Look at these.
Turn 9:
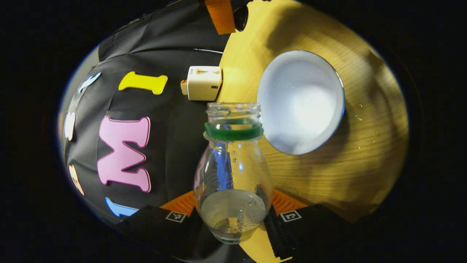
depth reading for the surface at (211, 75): 40cm
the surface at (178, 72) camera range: 46cm
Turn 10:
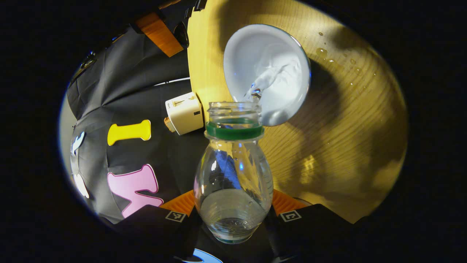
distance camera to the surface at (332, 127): 8cm
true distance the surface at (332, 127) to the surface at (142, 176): 59cm
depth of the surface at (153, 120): 48cm
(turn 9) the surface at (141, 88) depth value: 40cm
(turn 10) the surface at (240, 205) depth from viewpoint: 7cm
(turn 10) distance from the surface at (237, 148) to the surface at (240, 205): 5cm
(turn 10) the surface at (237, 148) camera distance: 7cm
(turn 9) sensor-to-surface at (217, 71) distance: 40cm
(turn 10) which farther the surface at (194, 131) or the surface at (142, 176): the surface at (194, 131)
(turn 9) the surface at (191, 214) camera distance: 7cm
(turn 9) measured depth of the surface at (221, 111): 7cm
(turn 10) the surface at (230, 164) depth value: 7cm
